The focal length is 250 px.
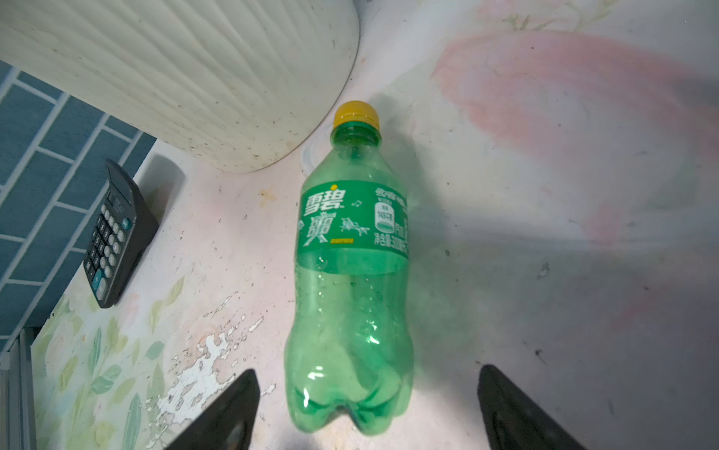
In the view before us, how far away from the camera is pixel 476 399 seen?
124 mm

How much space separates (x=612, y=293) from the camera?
0.114m

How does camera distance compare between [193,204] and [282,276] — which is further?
[193,204]

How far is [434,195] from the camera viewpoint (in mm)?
163

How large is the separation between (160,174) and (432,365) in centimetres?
40.7

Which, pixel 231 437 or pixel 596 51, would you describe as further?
pixel 596 51

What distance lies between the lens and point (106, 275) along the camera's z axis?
0.291 m

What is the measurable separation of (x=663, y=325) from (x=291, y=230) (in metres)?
0.216

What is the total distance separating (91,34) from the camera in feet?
0.424

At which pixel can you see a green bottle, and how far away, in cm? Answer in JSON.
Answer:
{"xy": [350, 273], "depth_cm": 11.2}

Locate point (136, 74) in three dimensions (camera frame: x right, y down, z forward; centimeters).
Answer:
(-13.5, -8.9, 14.9)

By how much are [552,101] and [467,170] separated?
58 mm

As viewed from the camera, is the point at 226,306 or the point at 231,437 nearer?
the point at 231,437

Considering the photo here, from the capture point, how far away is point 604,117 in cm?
13.4

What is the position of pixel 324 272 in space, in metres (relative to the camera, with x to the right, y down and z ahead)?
(-0.018, 0.015, 0.114)

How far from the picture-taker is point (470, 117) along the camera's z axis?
0.168 m

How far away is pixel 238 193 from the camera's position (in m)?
0.256

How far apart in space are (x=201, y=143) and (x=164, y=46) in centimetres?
7.7
